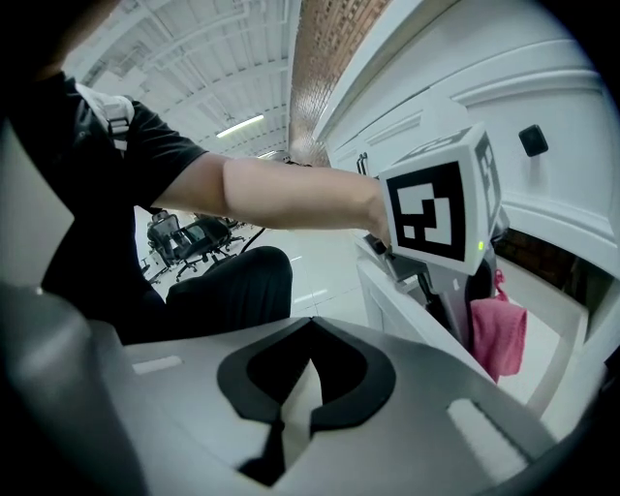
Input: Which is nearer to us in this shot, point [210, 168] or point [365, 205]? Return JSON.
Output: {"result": "point [365, 205]"}
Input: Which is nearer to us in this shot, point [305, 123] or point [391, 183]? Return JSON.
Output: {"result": "point [391, 183]"}
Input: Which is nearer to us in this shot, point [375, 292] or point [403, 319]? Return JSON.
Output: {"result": "point [403, 319]"}
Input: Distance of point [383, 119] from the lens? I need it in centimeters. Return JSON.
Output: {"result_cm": 26.2}
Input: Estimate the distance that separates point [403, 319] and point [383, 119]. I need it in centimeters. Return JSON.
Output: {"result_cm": 40.7}
